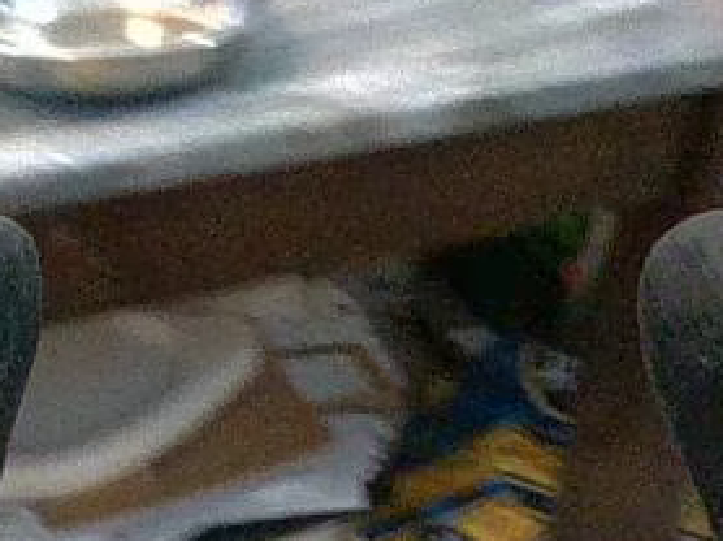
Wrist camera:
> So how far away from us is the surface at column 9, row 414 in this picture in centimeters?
9.3 cm.
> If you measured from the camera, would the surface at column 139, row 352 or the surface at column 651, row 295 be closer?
The surface at column 651, row 295.
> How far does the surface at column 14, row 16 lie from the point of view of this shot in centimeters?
42.3 cm.
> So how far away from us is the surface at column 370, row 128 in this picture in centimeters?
40.0 cm.
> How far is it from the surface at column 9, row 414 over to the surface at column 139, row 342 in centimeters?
85.0 cm.
